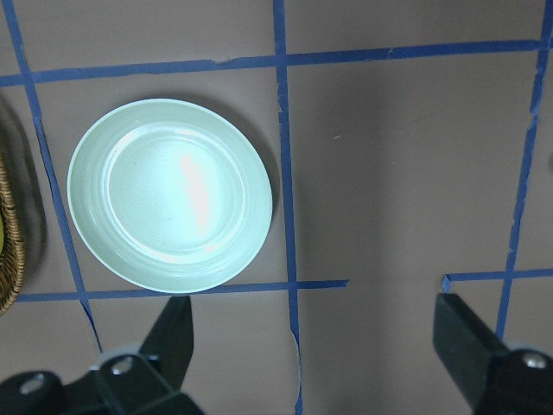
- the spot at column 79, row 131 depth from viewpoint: 39.3 cm
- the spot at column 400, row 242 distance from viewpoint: 43.0 cm
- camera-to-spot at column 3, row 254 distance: 42.4 cm
